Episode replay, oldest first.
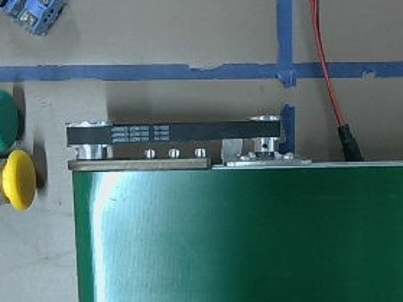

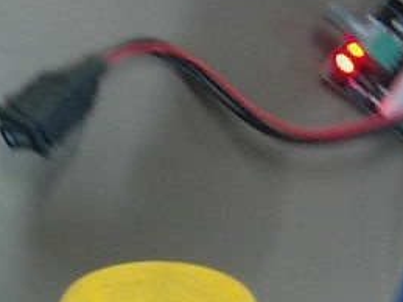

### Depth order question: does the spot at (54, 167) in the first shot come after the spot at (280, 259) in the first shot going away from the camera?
Yep.

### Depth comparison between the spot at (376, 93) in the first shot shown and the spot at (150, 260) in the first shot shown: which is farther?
The spot at (376, 93) in the first shot shown.

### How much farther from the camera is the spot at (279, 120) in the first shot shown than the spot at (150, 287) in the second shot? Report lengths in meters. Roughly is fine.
0.25 meters.

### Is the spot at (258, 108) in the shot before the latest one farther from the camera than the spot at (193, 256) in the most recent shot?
Yep.

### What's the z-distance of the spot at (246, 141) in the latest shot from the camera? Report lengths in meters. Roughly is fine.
0.26 meters.

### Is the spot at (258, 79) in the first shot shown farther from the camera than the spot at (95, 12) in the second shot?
Yep.

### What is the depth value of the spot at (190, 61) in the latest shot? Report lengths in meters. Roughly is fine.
0.25 meters.

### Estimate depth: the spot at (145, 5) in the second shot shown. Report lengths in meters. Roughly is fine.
0.24 meters.

